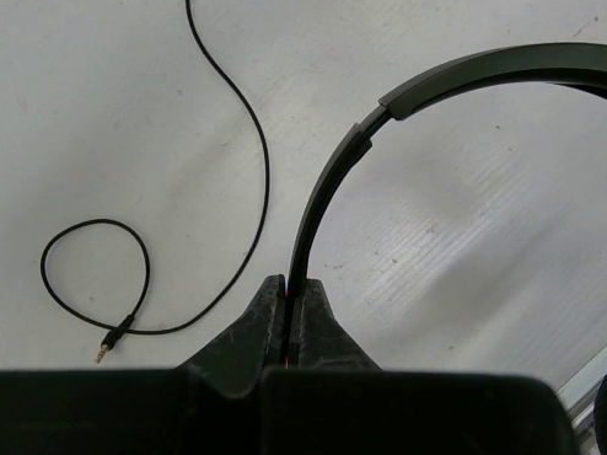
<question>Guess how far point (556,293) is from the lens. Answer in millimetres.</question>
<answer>293 millimetres</answer>
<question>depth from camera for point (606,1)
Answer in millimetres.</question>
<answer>278 millimetres</answer>
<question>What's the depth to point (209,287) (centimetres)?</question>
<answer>28.9 centimetres</answer>
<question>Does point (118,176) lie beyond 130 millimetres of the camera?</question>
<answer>yes</answer>
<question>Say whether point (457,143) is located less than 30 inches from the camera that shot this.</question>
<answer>yes</answer>
